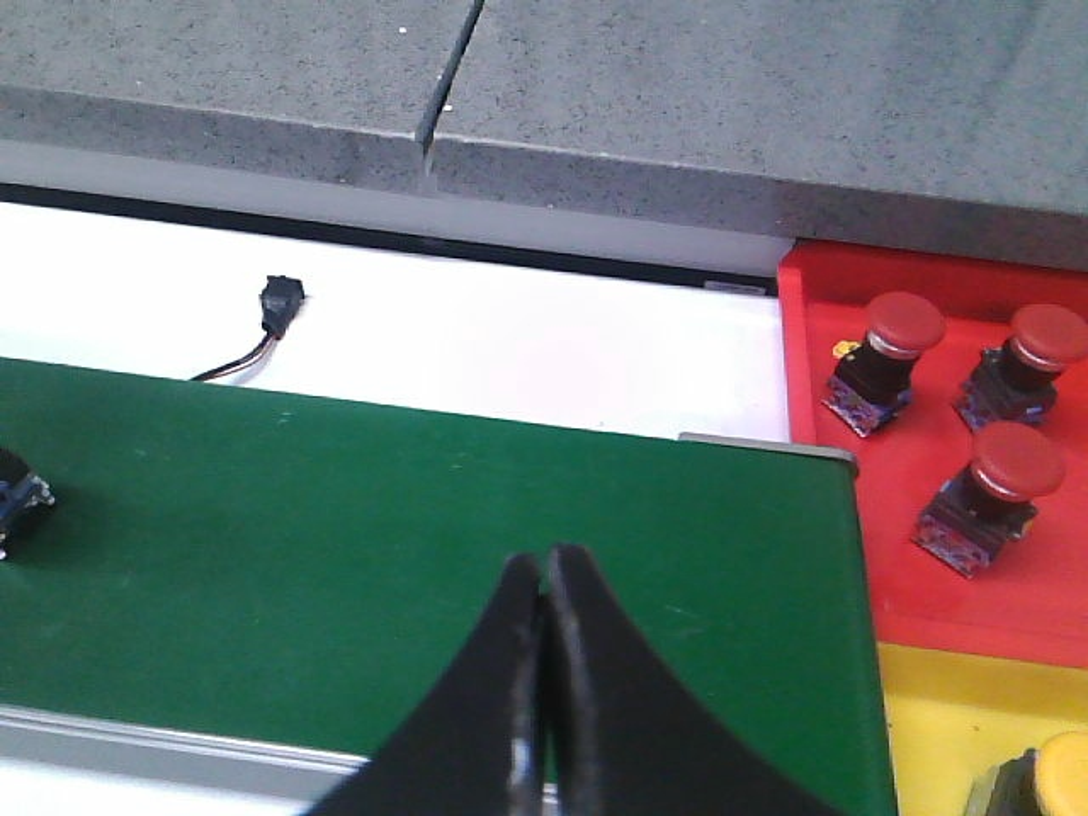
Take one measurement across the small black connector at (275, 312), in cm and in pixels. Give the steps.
Physical size ≈ 3.6 cm
Edge pixels: (267, 331), (290, 277)
Size in the image = √((290 − 267)² + (331 − 277)²) = 59 px
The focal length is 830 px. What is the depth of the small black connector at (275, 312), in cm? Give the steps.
Distance from the camera = focal length × physical size ÷ size in the image = 830 × 3.6 ÷ 59 = 50.6 cm
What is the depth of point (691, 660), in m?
0.309
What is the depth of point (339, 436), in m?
0.362
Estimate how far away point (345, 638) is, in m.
0.308
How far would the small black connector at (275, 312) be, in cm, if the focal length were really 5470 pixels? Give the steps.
Distance from the camera = focal length × physical size ÷ size in the image = 5470 × 3.6 ÷ 59 = 333.8 cm
